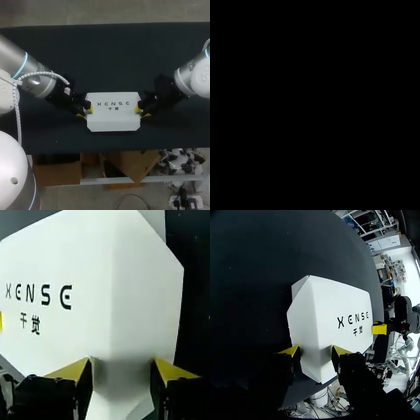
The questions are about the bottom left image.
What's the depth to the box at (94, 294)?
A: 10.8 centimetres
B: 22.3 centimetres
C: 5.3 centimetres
A
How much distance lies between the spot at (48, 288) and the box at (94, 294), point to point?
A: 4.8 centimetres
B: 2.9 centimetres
A
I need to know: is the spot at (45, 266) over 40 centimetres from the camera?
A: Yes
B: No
B
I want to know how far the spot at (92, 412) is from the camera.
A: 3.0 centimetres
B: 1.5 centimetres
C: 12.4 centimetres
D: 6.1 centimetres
C
